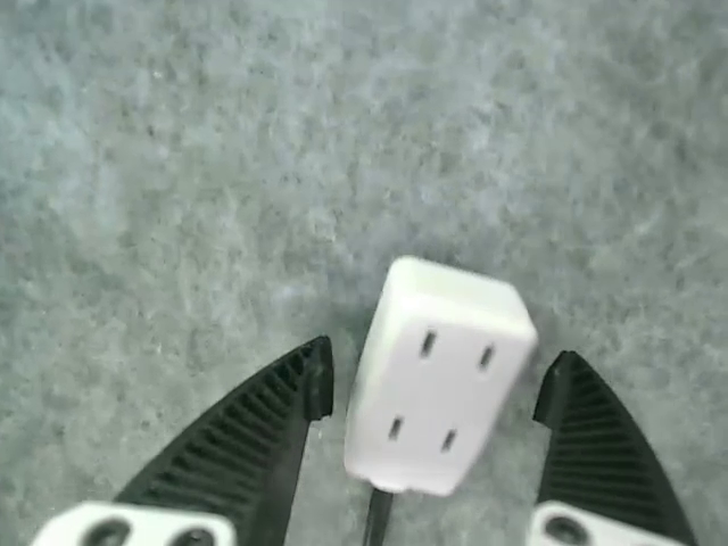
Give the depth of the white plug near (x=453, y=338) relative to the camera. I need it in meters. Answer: Around 0.101 meters
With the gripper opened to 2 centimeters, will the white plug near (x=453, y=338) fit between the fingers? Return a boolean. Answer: False
